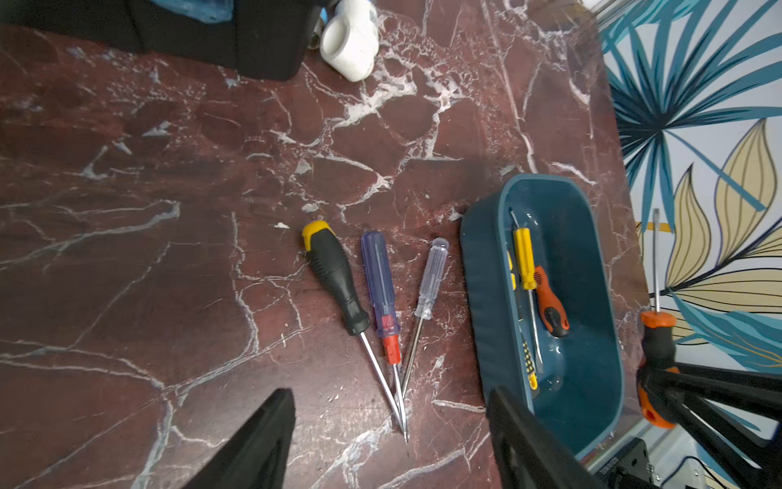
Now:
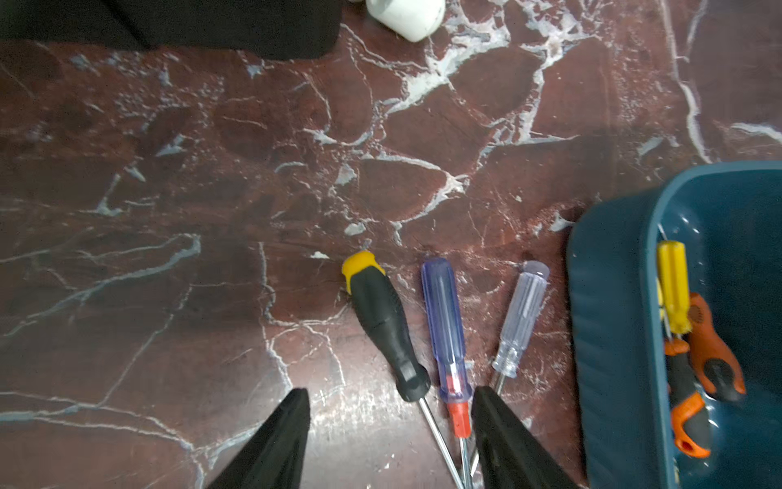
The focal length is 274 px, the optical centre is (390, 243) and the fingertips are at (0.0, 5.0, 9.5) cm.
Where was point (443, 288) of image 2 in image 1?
[377, 252]
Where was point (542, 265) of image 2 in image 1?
[444, 240]
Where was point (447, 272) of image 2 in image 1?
[380, 240]
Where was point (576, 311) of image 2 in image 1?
[468, 274]
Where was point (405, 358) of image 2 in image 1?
[351, 299]
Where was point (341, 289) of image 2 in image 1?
[300, 252]
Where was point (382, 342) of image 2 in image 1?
[333, 286]
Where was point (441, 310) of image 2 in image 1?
[376, 268]
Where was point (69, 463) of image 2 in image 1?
[30, 405]
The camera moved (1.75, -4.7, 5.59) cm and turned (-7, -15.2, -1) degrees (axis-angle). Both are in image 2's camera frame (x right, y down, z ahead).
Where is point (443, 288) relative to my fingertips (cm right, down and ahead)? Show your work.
Match in image 1: (377, 252)
Lens distortion: small
Corrected for the turn = (377, 252) rotated by (7, 15.2, 1) degrees = (451, 218)
Shift in y = 218 - 288 = -70 px
Pixels from centre = 218 - 243 = -25 px
Depth = (focal length * move down - pixels from centre * move ahead) / shift = (274 * (-4.7) - (-25) * 5.59) / (-70) = (-1287.8 - (-139.75)) / (-70) = -1148.05 / (-70) = 16.4 cm
Right of the camera ~ 3.2 cm
Down from the camera ~ 2.5 cm
Offset = (right, down, depth) - fingertips = (3.2, 2.5, 16.4) - (0.0, 5.0, 9.5) = (3.2, -2.5, 6.9) cm
Between the fingers? no
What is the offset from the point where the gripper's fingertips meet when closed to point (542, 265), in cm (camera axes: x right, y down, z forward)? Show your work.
Match in image 1: (444, 240)
Lens distortion: small
Corrected for the turn = (444, 240) rotated by (7, 15.2, 1) degrees = (527, 206)
Shift in y = 206 - 265 = -59 px
Pixels from centre = 206 - 243 = -37 px
Depth = (focal length * move down - pixels from centre * move ahead) / shift = (274 * (-4.7) - (-37) * 5.59) / (-59) = (-1287.8 - (-206.83)) / (-59) = -1080.97 / (-59) = 18.3 cm
Right of the camera = (x - centre x) * depth / focal length = (542 - 390) * 18.3 / 274 = 10.2 cm
Down from the camera = (y - centre y) * depth / focal length = (265 - 243) * 18.3 / 274 = 1.5 cm
Offset = (right, down, depth) - fingertips = (10.2, 1.5, 18.3) - (0.0, 5.0, 9.5) = (10.2, -3.5, 8.8) cm
Between the fingers? no
